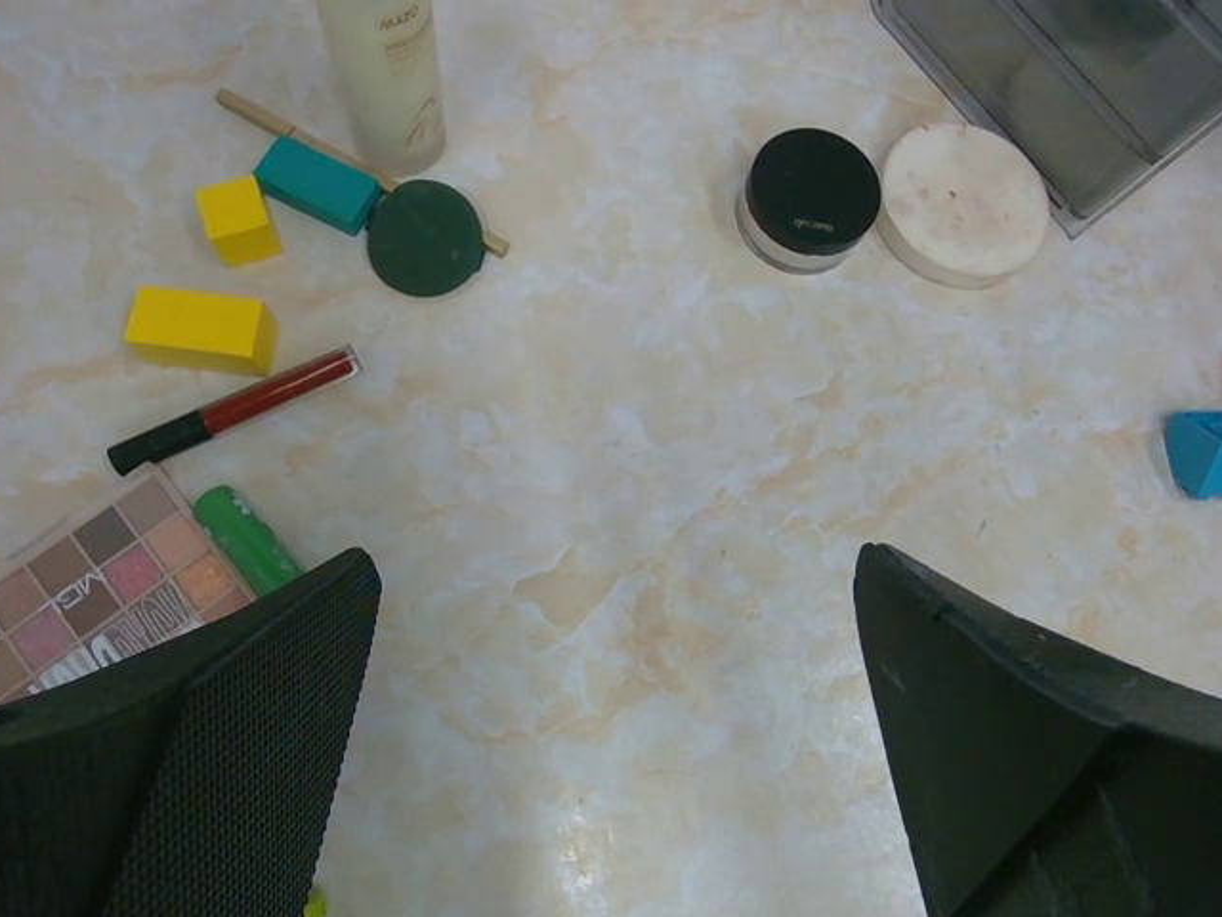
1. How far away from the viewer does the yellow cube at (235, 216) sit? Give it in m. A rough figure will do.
0.34 meters
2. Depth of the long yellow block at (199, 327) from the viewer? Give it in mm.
328 millimeters
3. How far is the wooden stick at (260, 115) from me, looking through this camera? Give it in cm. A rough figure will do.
38 centimeters
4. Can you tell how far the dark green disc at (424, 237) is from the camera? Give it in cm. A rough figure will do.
37 centimeters
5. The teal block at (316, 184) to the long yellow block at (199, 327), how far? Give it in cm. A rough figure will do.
8 centimeters
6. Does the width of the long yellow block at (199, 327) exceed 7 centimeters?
no
